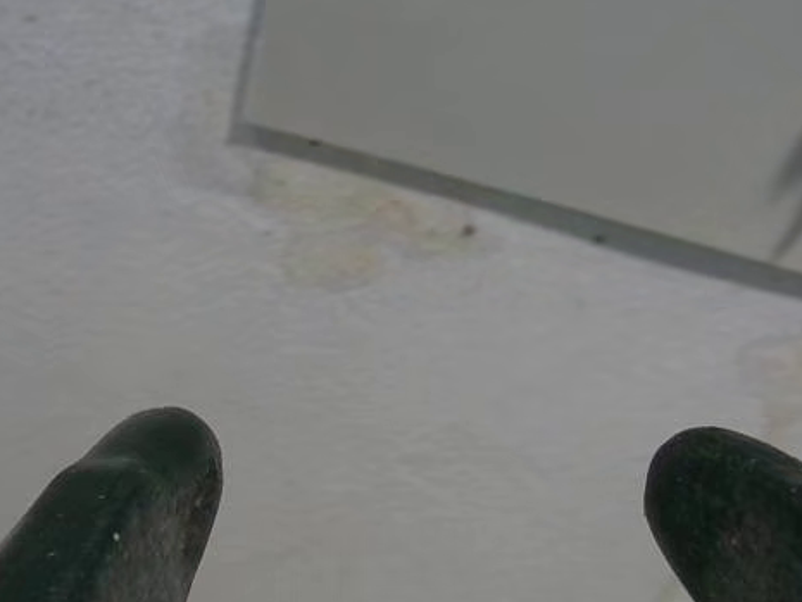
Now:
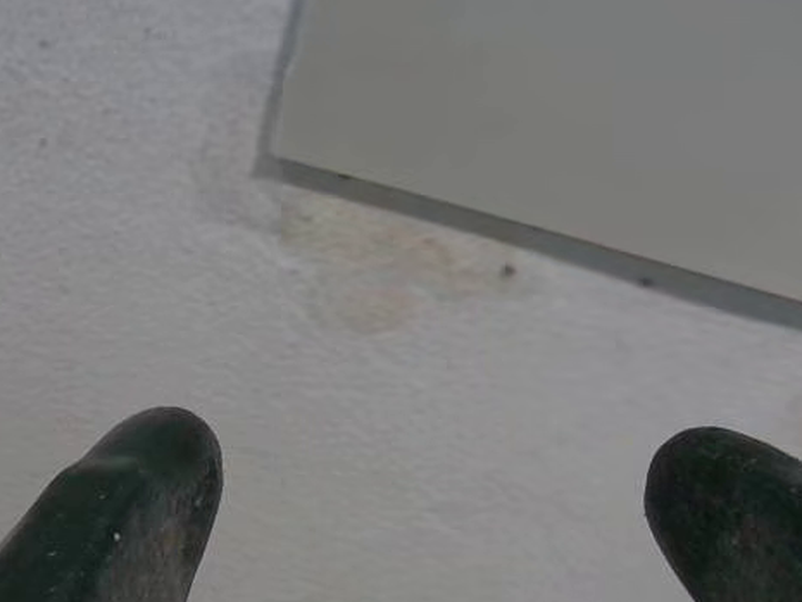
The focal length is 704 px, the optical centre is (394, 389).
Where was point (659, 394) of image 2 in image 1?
[615, 347]
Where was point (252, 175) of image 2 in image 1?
[227, 141]
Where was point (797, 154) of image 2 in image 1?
[732, 117]
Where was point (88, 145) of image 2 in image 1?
[73, 114]
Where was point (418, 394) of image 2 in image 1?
[388, 349]
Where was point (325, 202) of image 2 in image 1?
[295, 167]
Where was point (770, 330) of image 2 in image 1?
[715, 285]
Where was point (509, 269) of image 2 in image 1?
[470, 229]
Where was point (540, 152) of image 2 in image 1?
[494, 117]
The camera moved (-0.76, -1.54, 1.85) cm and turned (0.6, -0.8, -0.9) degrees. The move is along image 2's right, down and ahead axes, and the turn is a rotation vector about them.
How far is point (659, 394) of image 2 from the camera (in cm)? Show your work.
Match in image 1: (615, 347)
Lens distortion: small
With the camera's turn undone = (615, 347) rotated by (-0.6, 0.8, 0.9) degrees = (626, 358)
Disparity in y = 358 - 394 = -36 px
Pixels from centre = 358 - 389 = -31 px
Depth = (focal length * move down - pixels from centre * move ahead) / disparity = (704 * (-1.54) - (-31) * 1.85) / (-36) = (-1084.16 - (-57.35)) / (-36) = -1026.81 / (-36) = 28.5 cm
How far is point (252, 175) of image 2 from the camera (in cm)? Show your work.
Match in image 1: (227, 141)
Lens distortion: small
With the camera's turn undone = (227, 141) rotated by (-0.6, 0.8, 0.9) degrees = (242, 148)
Disparity in y = 148 - 175 = -27 px
Pixels from centre = 148 - 389 = -241 px
Depth = (focal length * move down - pixels from centre * move ahead) / disparity = (704 * (-1.54) - (-241) * 1.85) / (-27) = (-1084.16 - (-445.85)) / (-27) = -638.31 / (-27) = 23.6 cm
